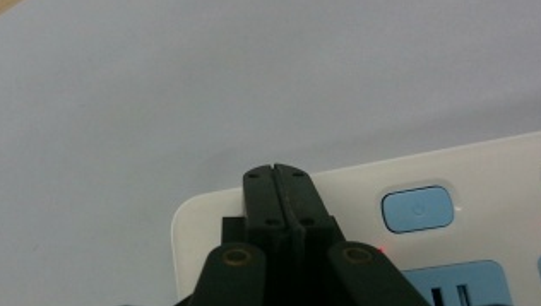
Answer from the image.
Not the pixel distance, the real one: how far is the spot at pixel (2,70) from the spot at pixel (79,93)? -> 0.049 m
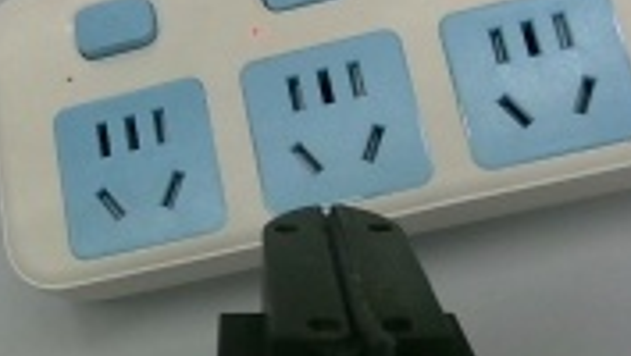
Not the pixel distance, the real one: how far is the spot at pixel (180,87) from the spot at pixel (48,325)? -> 0.070 m
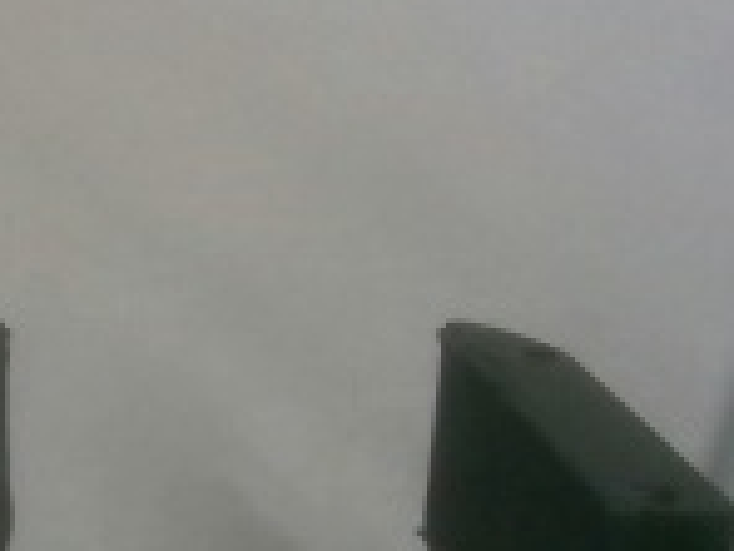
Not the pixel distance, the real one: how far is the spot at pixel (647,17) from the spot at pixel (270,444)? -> 0.105 m
